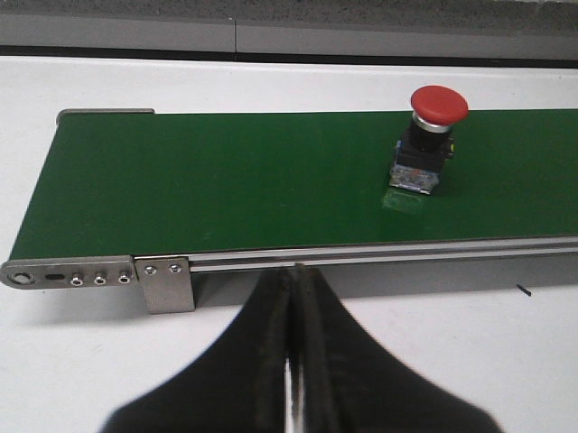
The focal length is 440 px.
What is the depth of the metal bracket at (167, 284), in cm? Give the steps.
Real size ≈ 3.2 cm
Opposite edges: (142, 288), (190, 281)
Size in pixels = sqrt((190 - 142)^2 + (288 - 281)^2) = 49 px
Depth = focal length * real size / size in pixels = 440 * 3.2 / 49 = 28.7 cm
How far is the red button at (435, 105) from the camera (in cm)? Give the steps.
Real size ≈ 3.6 cm
Opposite edges: (412, 105), (467, 105)
Size in pixels = 467 - 412 = 55 px
Depth = focal length * real size / size in pixels = 440 * 3.6 / 55 = 28.8 cm
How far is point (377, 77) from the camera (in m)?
0.582
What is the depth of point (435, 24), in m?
0.568
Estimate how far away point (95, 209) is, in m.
0.307
